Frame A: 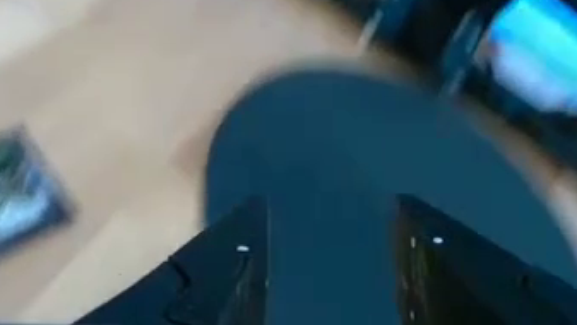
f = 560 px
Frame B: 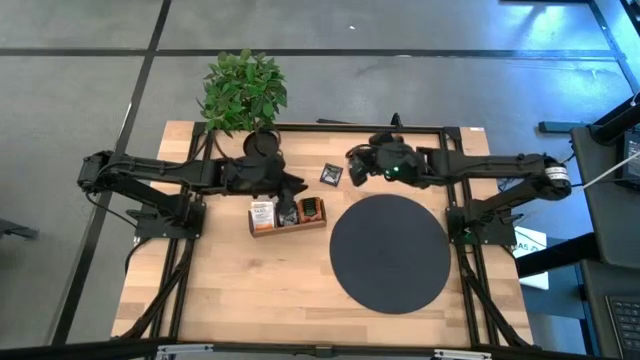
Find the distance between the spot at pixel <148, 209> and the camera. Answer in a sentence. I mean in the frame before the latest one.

It's about 381 mm away.

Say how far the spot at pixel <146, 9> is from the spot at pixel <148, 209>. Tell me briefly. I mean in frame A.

roughly 210 mm

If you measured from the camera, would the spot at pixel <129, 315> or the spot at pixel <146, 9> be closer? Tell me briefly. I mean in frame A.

Looks like the spot at pixel <129, 315>.

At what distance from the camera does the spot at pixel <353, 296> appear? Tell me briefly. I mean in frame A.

413 mm.

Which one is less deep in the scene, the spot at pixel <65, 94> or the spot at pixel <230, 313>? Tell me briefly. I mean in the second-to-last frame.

Going with the spot at pixel <230, 313>.

